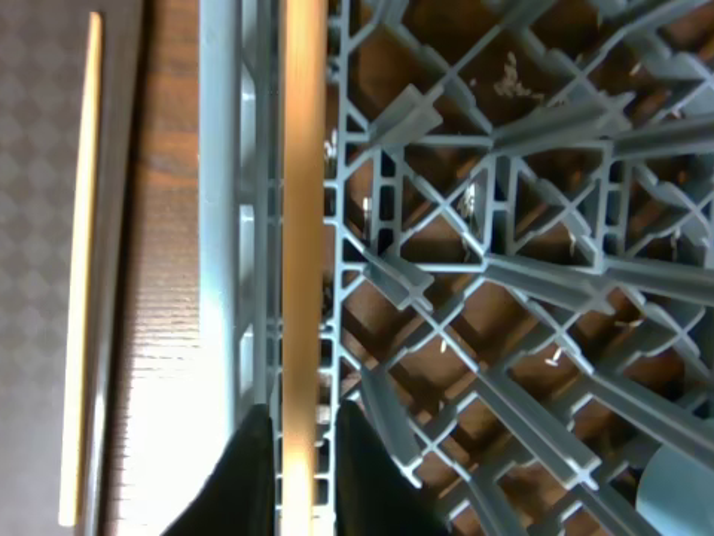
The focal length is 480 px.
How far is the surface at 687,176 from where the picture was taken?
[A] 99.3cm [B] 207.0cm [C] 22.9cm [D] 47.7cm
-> [C] 22.9cm
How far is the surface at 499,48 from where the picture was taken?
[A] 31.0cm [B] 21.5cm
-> [B] 21.5cm
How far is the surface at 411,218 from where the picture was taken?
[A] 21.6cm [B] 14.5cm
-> [A] 21.6cm
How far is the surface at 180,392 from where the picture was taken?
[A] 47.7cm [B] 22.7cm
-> [B] 22.7cm
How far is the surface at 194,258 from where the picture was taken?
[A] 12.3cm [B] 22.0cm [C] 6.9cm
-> [B] 22.0cm
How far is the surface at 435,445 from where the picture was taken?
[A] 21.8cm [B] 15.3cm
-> [A] 21.8cm
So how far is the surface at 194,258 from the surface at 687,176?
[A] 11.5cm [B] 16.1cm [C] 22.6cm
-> [C] 22.6cm
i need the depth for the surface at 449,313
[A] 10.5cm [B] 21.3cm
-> [B] 21.3cm
